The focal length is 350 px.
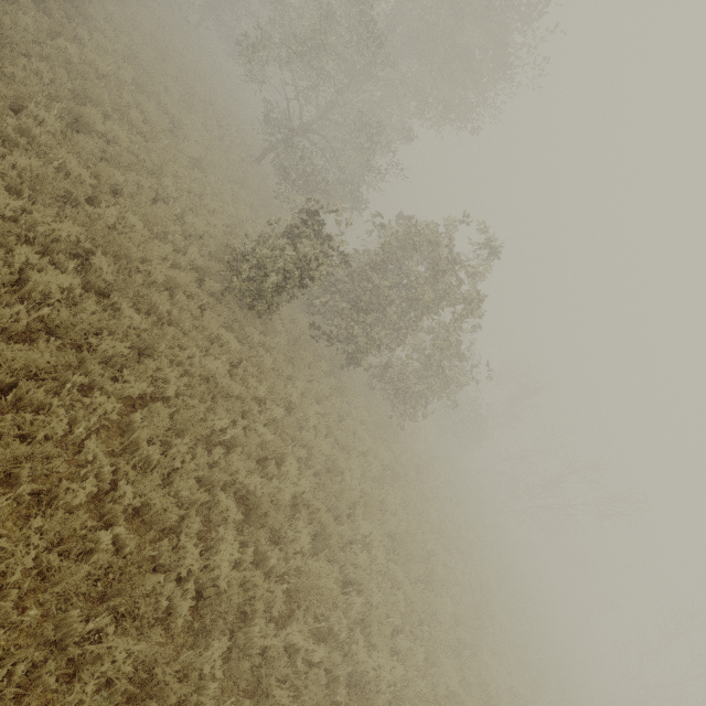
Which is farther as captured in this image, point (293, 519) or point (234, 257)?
point (234, 257)

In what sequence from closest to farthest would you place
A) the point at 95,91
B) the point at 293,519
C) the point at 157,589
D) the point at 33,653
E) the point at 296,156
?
1. the point at 33,653
2. the point at 157,589
3. the point at 293,519
4. the point at 95,91
5. the point at 296,156

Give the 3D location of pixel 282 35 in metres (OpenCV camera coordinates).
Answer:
(-3.84, -17.41, 19.38)

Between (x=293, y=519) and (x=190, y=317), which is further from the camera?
(x=190, y=317)

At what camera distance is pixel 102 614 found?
3961 mm

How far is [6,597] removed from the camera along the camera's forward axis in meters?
3.36

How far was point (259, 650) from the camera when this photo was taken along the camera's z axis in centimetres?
541

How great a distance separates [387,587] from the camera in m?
9.15

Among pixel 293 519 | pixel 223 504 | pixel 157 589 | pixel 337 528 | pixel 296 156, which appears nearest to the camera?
pixel 157 589

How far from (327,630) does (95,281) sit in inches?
307

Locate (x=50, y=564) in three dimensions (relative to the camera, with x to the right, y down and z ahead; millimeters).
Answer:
(-3229, 2252, 3764)

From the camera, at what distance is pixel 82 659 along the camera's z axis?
3.61 m

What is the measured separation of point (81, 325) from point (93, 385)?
93 centimetres

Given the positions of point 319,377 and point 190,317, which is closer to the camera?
point 190,317

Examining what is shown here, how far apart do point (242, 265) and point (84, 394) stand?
19.0 feet

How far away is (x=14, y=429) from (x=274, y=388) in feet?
18.1

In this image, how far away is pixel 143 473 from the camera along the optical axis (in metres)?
4.93

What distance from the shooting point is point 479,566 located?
17.2 m

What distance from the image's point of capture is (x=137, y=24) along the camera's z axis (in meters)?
15.7

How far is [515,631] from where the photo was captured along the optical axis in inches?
713

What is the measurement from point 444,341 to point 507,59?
17258 mm
